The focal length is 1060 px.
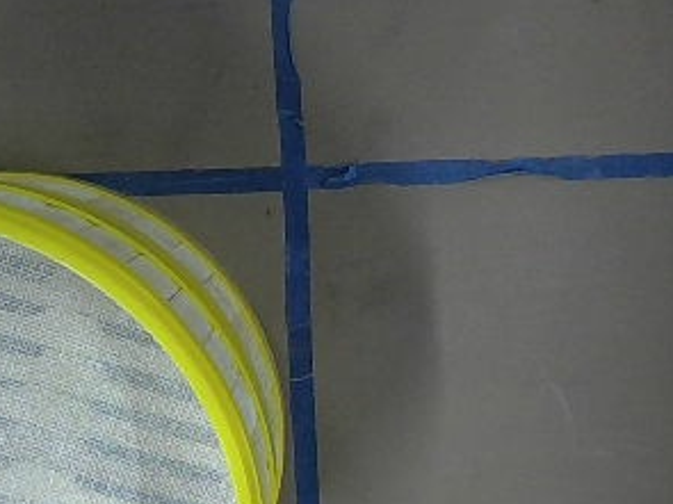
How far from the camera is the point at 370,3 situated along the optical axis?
42.8cm

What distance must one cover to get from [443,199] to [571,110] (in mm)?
62

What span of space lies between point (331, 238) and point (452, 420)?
0.307 feet

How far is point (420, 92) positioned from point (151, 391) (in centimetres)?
16.4

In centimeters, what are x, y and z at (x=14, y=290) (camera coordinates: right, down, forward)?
(-10.7, 1.3, 35.7)

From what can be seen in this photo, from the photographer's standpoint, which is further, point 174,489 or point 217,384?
point 174,489

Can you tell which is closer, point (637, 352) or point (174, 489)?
point (174, 489)

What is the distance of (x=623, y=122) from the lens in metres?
0.43

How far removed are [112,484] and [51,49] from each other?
17.7 centimetres

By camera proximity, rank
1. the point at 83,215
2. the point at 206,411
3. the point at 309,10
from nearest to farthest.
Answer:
the point at 206,411
the point at 83,215
the point at 309,10

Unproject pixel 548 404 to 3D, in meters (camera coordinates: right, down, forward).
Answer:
(0.091, 0.065, 0.447)

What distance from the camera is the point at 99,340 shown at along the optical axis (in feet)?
1.18

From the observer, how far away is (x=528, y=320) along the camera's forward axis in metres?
0.44

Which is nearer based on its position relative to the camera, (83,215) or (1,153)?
(83,215)

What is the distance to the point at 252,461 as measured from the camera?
333 millimetres

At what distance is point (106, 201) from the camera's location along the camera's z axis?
39.9cm

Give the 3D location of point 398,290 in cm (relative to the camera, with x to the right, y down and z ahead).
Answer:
(2.6, 1.6, 44.2)

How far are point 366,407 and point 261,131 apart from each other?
0.404 ft

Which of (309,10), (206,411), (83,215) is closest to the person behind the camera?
(206,411)

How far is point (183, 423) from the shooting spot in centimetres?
35.9

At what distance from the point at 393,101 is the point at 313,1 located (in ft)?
0.16

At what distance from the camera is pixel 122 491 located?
36.5cm

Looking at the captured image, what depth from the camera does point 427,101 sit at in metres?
0.43
